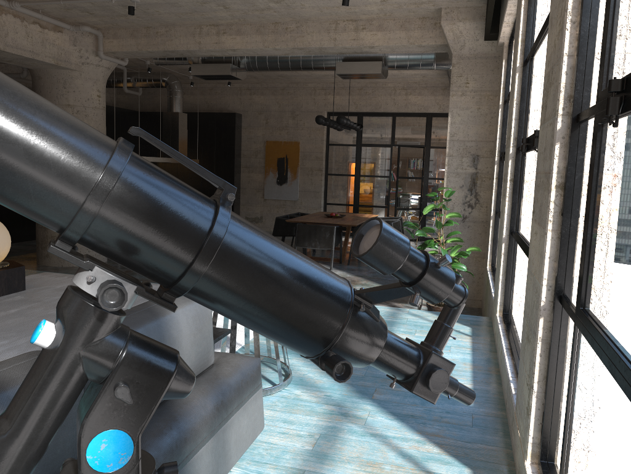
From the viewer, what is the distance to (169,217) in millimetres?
483

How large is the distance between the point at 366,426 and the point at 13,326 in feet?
9.17

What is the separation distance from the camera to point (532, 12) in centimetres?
384

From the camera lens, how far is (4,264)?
5018 millimetres

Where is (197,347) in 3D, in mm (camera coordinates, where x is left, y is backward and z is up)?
(467, -2162, -435)

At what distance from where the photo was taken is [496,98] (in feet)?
21.9

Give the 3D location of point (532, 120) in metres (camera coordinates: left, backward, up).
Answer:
(-1.32, -3.34, 0.71)

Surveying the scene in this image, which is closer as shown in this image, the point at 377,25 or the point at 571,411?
the point at 571,411

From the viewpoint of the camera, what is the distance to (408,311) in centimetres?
487

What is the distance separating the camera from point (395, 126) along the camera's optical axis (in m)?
13.5

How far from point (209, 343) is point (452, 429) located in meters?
1.27

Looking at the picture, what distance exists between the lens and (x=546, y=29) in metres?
2.92

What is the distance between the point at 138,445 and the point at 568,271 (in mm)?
1696

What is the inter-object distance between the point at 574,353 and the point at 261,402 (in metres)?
1.41

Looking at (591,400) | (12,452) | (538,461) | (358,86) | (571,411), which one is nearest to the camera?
(12,452)

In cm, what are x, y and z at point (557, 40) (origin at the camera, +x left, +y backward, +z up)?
(-89, -200, 72)

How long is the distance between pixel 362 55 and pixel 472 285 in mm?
3662

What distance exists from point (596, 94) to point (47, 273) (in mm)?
5721

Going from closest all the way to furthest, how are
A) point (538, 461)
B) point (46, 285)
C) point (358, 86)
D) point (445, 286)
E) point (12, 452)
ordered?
point (12, 452), point (445, 286), point (538, 461), point (46, 285), point (358, 86)

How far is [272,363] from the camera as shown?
347cm

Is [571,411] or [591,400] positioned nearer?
[591,400]

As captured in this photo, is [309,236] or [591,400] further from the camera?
[309,236]

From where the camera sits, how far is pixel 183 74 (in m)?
12.9
